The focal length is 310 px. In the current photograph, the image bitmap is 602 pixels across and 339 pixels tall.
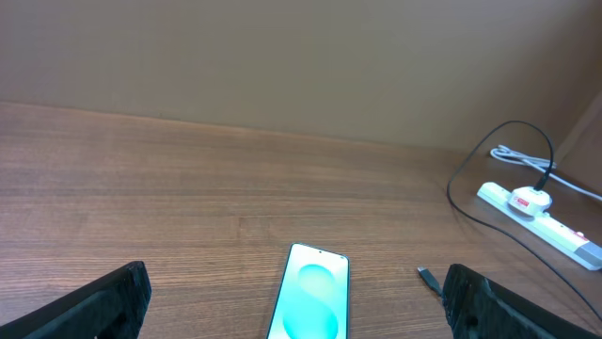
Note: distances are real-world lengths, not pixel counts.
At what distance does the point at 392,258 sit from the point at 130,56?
0.520 m

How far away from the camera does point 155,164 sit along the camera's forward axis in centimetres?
43.7

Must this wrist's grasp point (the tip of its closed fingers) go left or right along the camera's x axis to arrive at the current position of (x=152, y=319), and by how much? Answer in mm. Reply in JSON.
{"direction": "left", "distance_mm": 120}

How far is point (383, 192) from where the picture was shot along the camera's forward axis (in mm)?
517

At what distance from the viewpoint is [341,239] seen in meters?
0.386

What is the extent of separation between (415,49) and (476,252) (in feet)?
1.352

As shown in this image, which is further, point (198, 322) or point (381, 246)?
point (381, 246)

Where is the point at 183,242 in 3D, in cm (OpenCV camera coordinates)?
(-12.5, 7.6, 32.3)

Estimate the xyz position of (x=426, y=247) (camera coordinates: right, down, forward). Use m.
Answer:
(0.170, 0.104, 0.413)

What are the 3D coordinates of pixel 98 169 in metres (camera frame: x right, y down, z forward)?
(-0.266, -0.001, 0.395)

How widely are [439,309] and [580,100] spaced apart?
0.818 metres

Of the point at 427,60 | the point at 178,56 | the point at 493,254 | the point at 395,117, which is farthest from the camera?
the point at 395,117

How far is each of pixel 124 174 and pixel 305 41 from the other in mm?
380

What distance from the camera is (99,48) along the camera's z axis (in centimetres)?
49.4

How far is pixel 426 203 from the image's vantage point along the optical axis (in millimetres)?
519

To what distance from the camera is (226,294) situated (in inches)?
11.04

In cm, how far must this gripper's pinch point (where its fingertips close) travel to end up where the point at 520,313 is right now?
5.7

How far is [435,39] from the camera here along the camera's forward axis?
2.027 ft

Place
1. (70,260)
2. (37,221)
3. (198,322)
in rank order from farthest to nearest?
(37,221)
(70,260)
(198,322)

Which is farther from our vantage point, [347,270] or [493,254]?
[493,254]

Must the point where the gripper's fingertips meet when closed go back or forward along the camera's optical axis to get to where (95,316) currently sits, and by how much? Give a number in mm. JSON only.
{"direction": "back", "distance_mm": 21}

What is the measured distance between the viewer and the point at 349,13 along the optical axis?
0.556 metres

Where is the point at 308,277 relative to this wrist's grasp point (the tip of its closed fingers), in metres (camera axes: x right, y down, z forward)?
(0.008, 0.076, 0.218)

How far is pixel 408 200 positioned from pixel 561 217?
345 millimetres

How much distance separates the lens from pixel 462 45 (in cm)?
63.8

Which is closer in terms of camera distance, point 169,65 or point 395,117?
point 169,65

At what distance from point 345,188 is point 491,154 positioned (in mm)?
555
